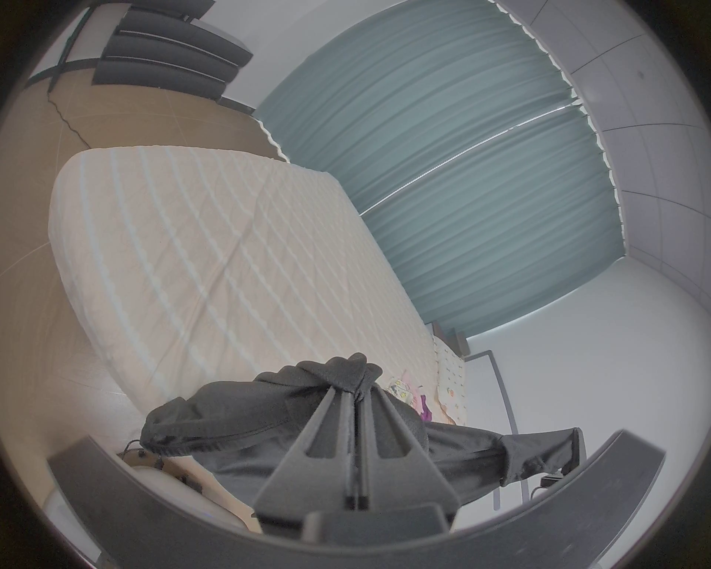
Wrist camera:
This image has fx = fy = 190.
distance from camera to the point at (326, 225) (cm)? About 85.5 centimeters
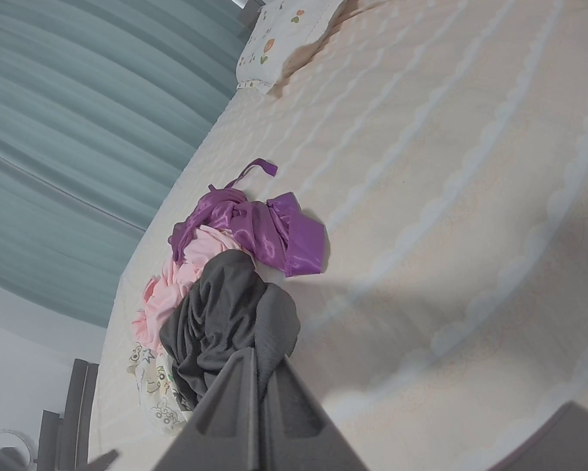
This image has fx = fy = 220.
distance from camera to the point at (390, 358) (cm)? About 14.8 centimeters
